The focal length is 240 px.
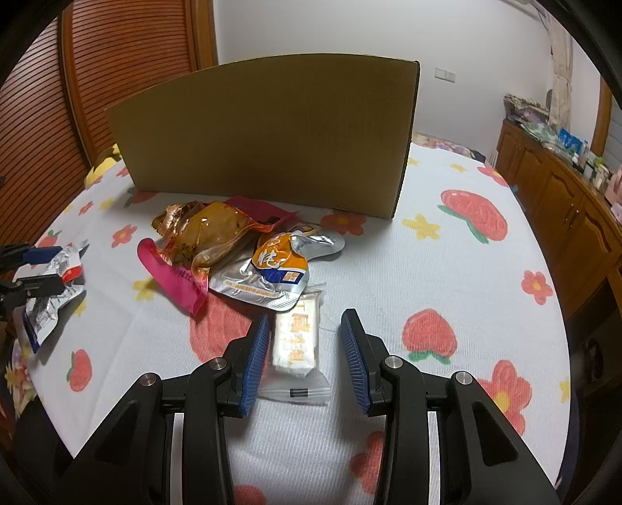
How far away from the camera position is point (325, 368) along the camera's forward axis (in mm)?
110

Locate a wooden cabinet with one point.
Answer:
[560, 194]

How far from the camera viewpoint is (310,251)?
0.152 m

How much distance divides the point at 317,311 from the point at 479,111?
2.195m

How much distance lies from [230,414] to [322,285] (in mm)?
95

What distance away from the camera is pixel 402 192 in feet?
0.683

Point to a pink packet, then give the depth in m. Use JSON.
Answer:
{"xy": [171, 276], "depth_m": 0.136}

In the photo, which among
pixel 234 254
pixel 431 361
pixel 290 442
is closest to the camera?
pixel 290 442

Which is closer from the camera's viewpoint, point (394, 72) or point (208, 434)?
point (208, 434)

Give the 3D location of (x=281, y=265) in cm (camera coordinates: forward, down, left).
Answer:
(13.7, 0.5, 1.3)

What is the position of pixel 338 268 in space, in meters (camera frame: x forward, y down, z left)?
(0.152, 0.007, -0.021)

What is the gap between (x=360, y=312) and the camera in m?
0.130

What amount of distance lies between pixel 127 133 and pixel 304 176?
0.657 ft

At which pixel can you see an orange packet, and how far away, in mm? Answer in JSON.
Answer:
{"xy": [210, 233], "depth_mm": 137}

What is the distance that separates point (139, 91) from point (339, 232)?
1.090 metres

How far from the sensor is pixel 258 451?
8.1 cm

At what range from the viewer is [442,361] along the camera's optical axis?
0.105 m

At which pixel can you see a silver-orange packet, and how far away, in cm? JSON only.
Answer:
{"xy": [276, 272], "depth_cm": 13.4}

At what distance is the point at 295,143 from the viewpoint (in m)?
0.153

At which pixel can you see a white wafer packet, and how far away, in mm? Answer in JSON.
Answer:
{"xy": [296, 342], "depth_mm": 105}

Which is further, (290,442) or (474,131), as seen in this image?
(474,131)

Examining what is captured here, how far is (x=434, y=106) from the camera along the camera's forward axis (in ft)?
4.694

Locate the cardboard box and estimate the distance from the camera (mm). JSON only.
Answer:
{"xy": [272, 140], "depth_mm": 155}
